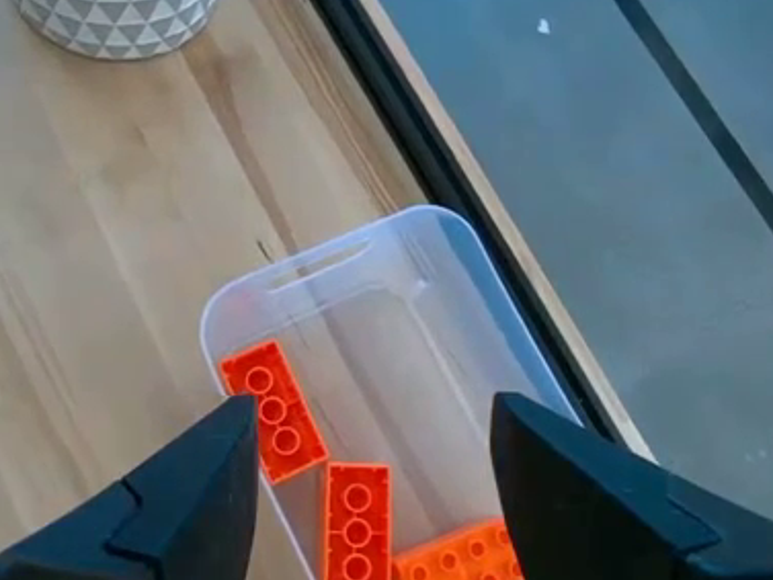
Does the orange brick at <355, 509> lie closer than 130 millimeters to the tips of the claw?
No.
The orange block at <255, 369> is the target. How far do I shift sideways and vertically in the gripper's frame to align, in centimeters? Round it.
4 centimeters left / 9 centimeters down.
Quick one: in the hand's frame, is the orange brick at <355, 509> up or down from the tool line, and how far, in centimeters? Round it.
16 centimeters down.
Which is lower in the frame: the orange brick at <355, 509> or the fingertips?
The orange brick at <355, 509>.
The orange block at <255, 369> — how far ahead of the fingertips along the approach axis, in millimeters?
208 millimeters.
